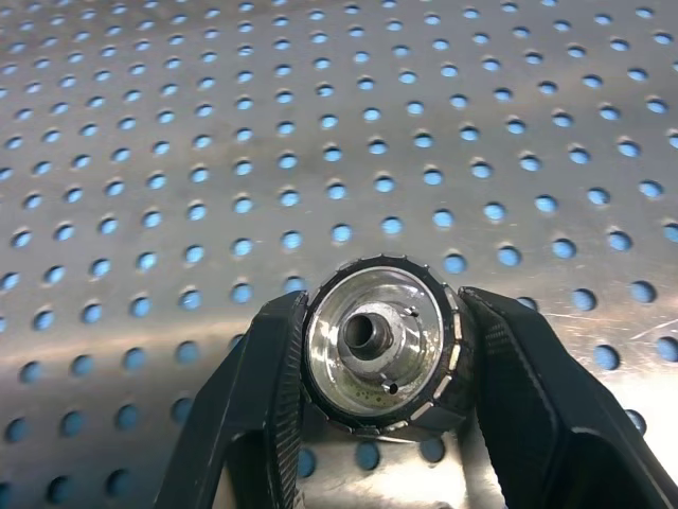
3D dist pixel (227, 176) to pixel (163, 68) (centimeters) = 7.1
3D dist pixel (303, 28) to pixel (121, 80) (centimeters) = 8.1
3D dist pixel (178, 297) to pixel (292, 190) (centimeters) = 4.9
